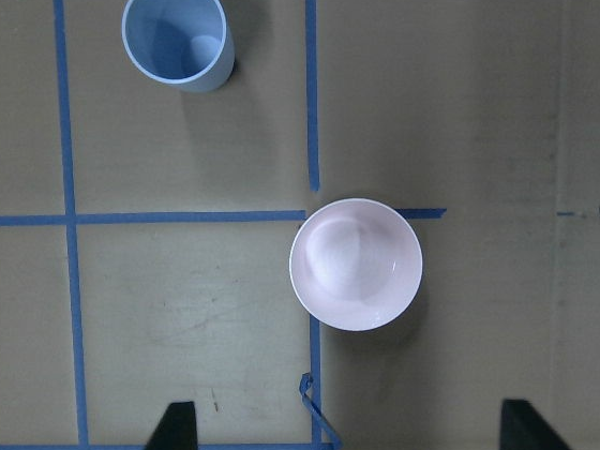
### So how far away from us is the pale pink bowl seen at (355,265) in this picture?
roughly 48.2 cm

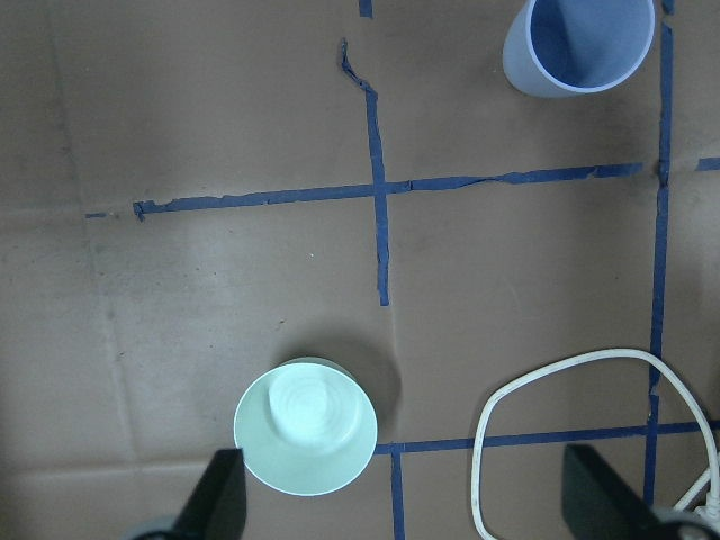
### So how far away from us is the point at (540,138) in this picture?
roughly 42.5 cm

